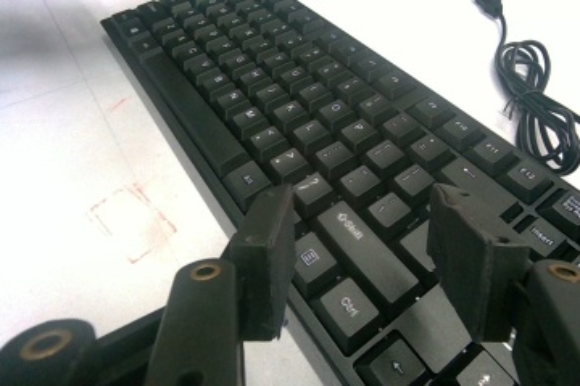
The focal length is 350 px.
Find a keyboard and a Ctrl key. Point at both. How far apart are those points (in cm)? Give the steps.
Keyboard: at (287, 108), depth ~ 18.2 cm
Ctrl key: at (345, 309), depth ~ 12.1 cm
Difference in the image plane ~ 8.9 cm
Depth difference = 18.2 - 12.1 = 6.1 cm
Distance = sqrt(difference in the image plane**2 + depth difference**2) = sqrt(8.9**2 + 6.1**2) = 10.8 cm
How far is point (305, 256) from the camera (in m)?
0.13
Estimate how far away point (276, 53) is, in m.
0.22
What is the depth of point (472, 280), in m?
0.07
